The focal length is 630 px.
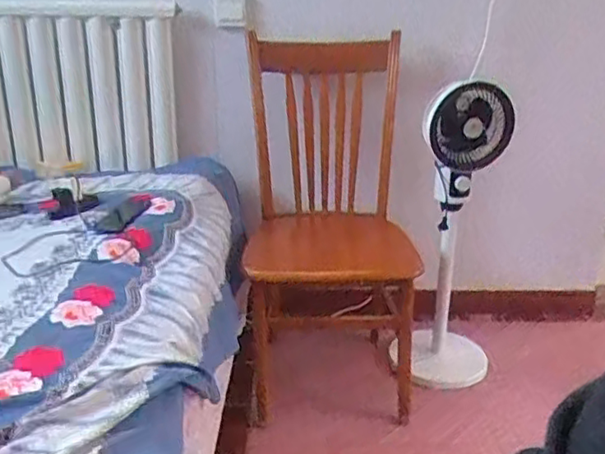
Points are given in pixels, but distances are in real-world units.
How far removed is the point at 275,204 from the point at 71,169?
1104 millimetres

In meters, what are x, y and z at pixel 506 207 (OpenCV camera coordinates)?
(0.641, -0.061, 1.975)

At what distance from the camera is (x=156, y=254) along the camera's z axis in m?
1.30

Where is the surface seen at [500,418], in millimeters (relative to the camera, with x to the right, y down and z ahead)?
(527, 509, 1678)

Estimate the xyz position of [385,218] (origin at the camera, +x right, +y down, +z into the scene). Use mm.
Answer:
(272, -28, 2050)

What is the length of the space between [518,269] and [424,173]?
0.45 meters

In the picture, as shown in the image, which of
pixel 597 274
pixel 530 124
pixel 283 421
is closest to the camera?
pixel 283 421

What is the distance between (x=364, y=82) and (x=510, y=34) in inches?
16.96

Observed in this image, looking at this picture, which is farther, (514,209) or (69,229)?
(514,209)

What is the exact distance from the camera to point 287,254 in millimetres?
1784

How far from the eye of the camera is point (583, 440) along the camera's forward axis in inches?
13.90

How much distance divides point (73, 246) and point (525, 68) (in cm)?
136.3

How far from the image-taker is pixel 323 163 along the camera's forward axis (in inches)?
85.86

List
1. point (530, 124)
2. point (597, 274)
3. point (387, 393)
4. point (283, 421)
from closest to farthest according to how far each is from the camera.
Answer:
point (283, 421), point (387, 393), point (530, 124), point (597, 274)

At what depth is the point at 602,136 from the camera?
2.07 meters

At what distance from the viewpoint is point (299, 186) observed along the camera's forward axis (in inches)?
89.44

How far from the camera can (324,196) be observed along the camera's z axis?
219.0 centimetres

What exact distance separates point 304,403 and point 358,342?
379 millimetres

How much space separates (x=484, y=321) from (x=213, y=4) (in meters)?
1.61

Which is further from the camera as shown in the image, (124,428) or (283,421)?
(283,421)

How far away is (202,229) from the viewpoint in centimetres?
150.5

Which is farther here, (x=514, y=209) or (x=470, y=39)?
(x=514, y=209)

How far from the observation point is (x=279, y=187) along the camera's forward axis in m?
2.54
